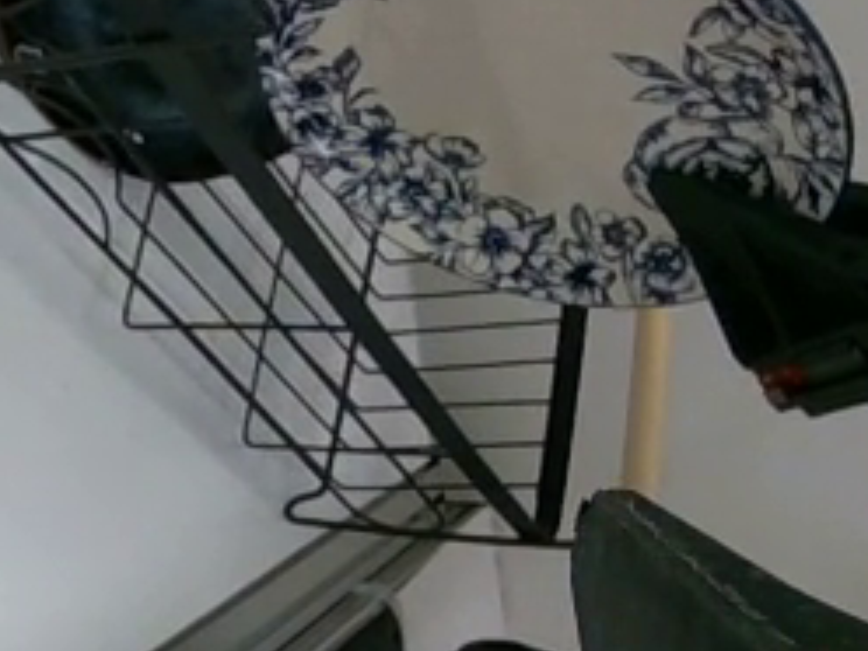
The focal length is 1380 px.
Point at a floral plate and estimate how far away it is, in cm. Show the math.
Location: (495, 47)
Edge pixels: (271, 16), (848, 160)
Size in pixels = sqrt((848 - 271)**2 + (160 - 16)**2) = 595 px
Real size ~ 20.2 cm
Distance from the camera = focal length * real size / size in pixels = 1380 * 20.2 / 595 = 46.9 cm
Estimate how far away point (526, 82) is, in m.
0.486
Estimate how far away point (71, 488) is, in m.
0.612
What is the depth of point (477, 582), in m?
1.021
